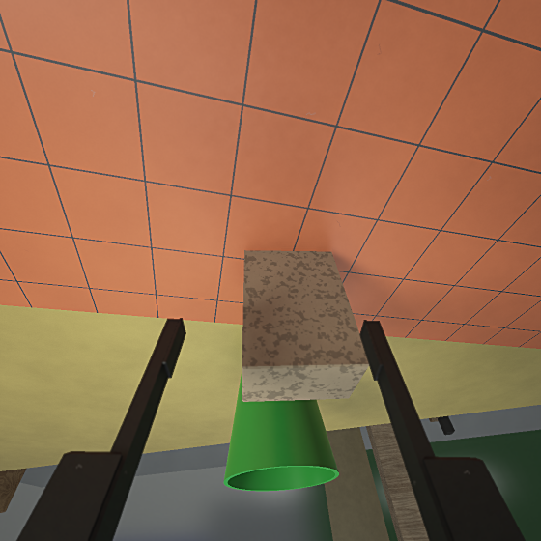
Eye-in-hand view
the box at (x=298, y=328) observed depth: 144 millimetres
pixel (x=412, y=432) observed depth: 75 millimetres
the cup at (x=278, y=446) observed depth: 199 millimetres
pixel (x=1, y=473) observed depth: 1269 millimetres
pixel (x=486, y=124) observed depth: 141 millimetres
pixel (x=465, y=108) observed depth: 136 millimetres
